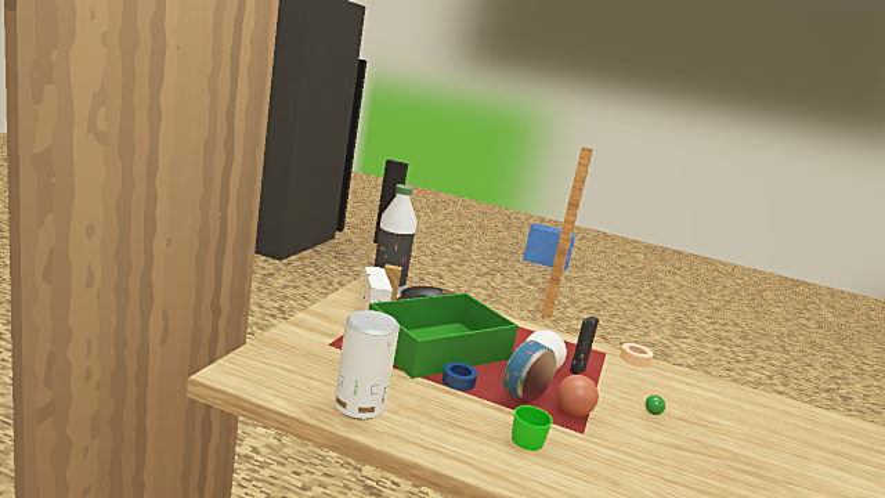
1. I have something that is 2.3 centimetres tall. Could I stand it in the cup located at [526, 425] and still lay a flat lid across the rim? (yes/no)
Yes.
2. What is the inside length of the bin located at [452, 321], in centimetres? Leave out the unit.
19.0
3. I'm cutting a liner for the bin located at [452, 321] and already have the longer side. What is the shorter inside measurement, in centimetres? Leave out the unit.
13.0
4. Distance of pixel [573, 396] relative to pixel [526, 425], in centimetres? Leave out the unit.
11.4
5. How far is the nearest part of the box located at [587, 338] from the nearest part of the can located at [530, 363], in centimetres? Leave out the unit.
9.7
